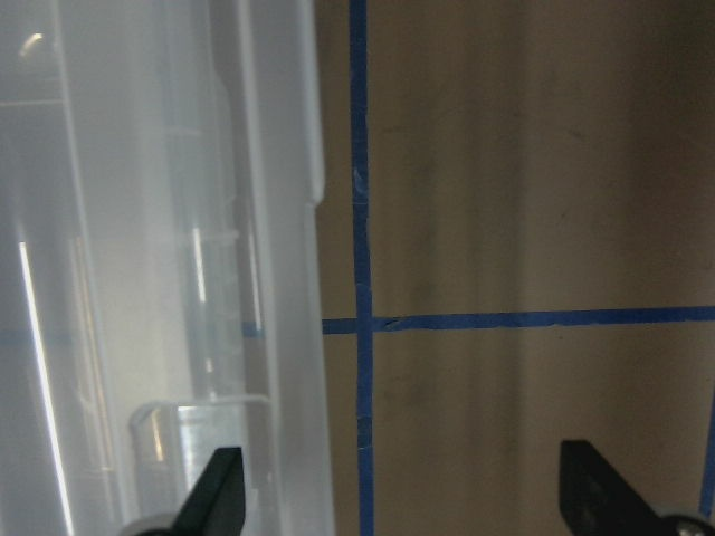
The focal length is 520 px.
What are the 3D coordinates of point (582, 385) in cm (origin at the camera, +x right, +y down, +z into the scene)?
(14.7, 7.6, 34.0)

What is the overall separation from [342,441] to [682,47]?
12.47 inches

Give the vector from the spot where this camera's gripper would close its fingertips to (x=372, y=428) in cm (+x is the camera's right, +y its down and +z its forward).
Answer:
(-0.3, 4.7, 18.1)

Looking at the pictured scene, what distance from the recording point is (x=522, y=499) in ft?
1.167

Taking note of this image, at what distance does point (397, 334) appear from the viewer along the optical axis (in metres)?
0.329

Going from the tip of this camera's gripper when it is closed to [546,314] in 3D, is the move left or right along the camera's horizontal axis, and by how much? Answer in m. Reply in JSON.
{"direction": "right", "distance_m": 0.107}

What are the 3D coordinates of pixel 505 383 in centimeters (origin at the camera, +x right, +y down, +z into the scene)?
(9.6, 7.4, 33.8)

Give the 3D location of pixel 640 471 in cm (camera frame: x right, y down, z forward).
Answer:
(19.3, 13.9, 35.4)

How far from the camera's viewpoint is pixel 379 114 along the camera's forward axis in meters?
0.302

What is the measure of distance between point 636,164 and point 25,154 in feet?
1.158

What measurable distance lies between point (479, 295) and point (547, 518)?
0.558ft

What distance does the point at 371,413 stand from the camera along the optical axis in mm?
339

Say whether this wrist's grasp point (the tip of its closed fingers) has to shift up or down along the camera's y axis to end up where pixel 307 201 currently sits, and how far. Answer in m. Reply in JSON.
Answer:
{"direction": "up", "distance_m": 0.099}

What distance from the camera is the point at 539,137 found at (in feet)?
1.009

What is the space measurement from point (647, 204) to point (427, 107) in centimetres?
14.9

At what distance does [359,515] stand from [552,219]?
0.234 meters

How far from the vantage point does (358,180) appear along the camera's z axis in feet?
1.014

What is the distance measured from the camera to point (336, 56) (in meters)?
0.294

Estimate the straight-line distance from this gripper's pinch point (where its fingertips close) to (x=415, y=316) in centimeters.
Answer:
17.1

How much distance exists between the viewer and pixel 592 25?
296mm

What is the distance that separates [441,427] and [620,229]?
0.169 meters

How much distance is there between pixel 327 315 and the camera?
325mm
